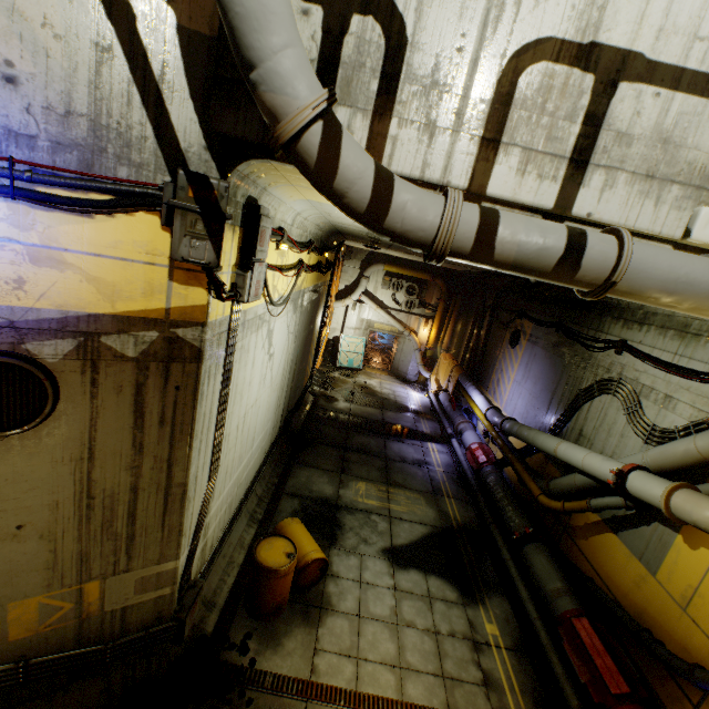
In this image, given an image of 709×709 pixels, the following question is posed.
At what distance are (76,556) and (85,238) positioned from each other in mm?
3564

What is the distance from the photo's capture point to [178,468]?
14.3ft

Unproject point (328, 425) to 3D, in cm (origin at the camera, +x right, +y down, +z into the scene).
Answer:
(-103, 282, 1401)

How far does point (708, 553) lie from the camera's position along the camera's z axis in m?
5.88

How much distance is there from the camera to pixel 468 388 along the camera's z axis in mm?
15453

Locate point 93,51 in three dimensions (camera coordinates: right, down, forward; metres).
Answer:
(-2.09, -2.42, 2.83)

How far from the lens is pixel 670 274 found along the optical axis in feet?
9.71

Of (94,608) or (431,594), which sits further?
(431,594)

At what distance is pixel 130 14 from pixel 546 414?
1250 centimetres

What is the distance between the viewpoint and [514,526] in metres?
9.47

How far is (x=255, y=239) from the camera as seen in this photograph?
4422 millimetres

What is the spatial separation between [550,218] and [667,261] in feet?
3.45

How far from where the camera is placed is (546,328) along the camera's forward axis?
12484 mm

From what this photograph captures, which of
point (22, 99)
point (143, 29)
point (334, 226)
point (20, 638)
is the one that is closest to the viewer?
point (22, 99)

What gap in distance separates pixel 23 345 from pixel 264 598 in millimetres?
5391

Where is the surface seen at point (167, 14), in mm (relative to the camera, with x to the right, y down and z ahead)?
(-1574, -2862, 2988)

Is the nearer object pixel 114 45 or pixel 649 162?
pixel 114 45

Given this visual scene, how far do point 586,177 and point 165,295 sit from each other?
14.1 feet

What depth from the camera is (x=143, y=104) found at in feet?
10.2

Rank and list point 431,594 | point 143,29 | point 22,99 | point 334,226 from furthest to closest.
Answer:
point 334,226, point 431,594, point 143,29, point 22,99

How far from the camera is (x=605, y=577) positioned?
776 centimetres

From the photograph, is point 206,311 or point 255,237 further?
point 255,237

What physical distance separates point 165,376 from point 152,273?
1125 mm
